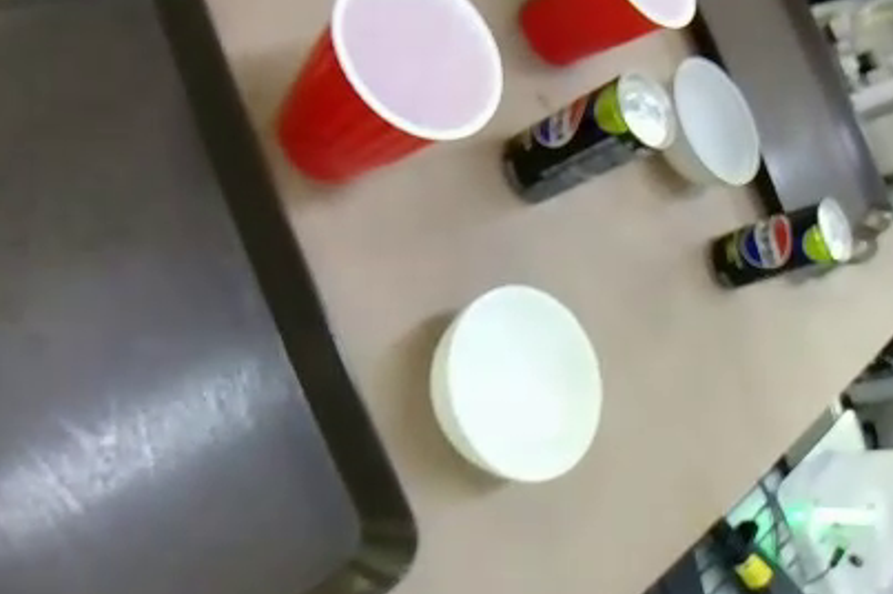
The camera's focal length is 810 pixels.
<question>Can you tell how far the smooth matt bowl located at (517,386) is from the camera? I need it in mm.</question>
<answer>456mm</answer>
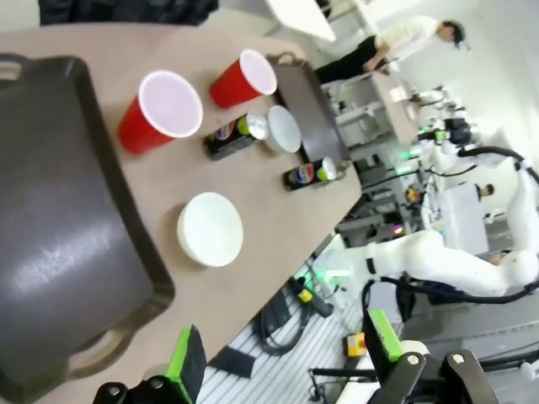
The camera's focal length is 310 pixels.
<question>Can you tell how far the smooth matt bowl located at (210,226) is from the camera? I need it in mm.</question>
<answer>452mm</answer>
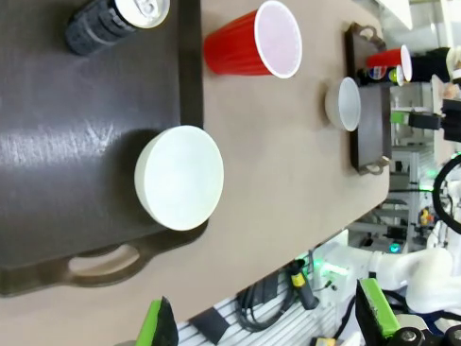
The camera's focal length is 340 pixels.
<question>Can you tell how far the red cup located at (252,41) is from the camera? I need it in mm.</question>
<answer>374mm</answer>
